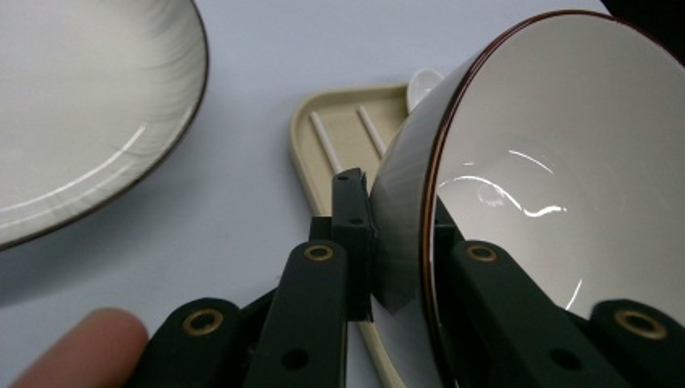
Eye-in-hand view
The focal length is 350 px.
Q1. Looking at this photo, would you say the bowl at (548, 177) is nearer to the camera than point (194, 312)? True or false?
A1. false

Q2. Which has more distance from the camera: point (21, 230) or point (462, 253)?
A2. point (21, 230)

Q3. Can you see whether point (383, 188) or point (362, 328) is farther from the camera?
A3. point (362, 328)

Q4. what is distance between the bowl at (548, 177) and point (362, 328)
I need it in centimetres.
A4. 11.2

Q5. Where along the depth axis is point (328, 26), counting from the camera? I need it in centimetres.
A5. 24.7

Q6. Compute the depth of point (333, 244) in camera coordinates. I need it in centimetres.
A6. 7.5

